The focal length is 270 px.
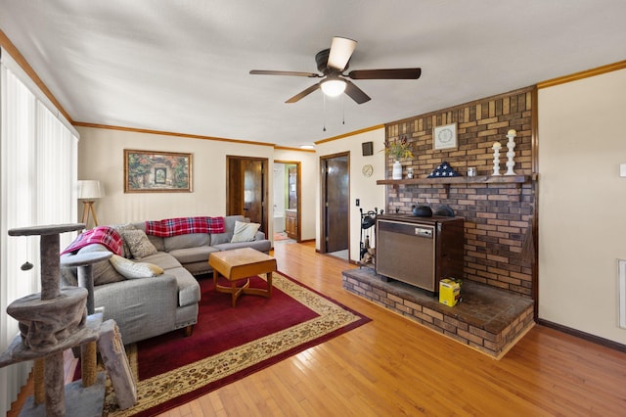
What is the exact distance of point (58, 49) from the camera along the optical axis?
2.05 metres

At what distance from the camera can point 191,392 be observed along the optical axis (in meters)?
1.80

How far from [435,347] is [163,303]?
2400 mm

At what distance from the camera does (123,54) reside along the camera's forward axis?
2.12 m

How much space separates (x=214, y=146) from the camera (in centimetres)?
536

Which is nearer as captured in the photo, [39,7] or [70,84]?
[39,7]

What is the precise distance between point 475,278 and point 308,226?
14.7 ft

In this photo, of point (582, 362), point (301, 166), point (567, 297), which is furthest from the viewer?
point (301, 166)

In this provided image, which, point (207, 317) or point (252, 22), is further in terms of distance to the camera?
point (207, 317)

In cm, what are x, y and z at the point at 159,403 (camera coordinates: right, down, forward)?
(-97, 123, 170)

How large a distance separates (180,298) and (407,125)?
12.0 feet

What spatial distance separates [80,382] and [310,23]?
279 cm

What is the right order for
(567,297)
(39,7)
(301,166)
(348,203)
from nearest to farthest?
(39,7) → (567,297) → (348,203) → (301,166)

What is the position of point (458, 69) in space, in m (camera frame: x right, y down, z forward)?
(1.29, -1.24, 2.38)

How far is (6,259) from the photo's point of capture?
165 centimetres

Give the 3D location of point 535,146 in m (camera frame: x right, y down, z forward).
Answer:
(2.29, -0.64, 2.75)

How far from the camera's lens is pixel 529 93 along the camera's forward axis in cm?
278

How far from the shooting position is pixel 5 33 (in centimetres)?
183

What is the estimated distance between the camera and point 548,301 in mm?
2701

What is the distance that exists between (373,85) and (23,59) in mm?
3021

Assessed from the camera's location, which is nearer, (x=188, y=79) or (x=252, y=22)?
(x=252, y=22)

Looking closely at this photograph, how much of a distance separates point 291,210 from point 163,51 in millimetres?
5785

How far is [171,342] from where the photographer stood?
2.40 meters
